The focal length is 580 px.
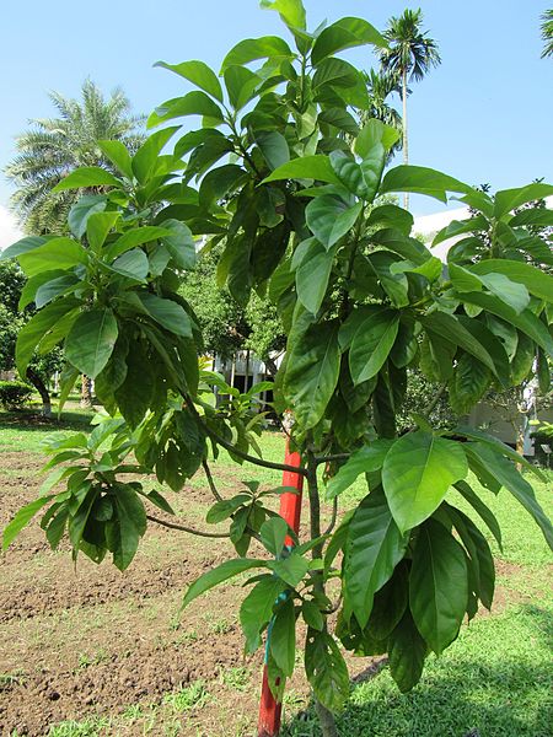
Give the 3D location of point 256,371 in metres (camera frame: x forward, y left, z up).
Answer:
(18.09, 0.63, -0.10)

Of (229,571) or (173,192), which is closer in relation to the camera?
(229,571)

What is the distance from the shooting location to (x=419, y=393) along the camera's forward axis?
10680 millimetres

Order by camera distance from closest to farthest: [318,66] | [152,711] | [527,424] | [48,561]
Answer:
[318,66] → [152,711] → [48,561] → [527,424]

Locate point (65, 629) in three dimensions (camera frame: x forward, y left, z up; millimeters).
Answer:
(2928, 1062, -1316)

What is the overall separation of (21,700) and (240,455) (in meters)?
1.73

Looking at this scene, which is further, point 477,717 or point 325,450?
point 477,717

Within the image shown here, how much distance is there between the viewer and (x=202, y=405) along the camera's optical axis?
5.34ft

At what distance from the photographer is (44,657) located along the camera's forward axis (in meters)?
2.63

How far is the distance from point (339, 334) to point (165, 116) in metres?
0.50

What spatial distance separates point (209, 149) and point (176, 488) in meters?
0.91

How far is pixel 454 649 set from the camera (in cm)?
303

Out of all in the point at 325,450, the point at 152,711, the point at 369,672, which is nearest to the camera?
the point at 325,450

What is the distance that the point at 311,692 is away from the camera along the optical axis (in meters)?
2.47

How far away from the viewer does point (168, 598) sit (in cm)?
336

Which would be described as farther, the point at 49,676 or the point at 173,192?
the point at 49,676

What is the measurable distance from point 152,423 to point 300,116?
2.63 ft

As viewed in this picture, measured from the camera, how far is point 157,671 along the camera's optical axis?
101 inches

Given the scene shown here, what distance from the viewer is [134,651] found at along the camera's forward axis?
8.96 feet

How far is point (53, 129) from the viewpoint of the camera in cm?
1564

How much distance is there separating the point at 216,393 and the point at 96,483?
2.14 feet

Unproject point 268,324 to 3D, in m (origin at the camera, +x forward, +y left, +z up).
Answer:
(11.76, 0.16, 0.88)

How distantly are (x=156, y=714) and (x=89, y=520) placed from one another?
1.36m
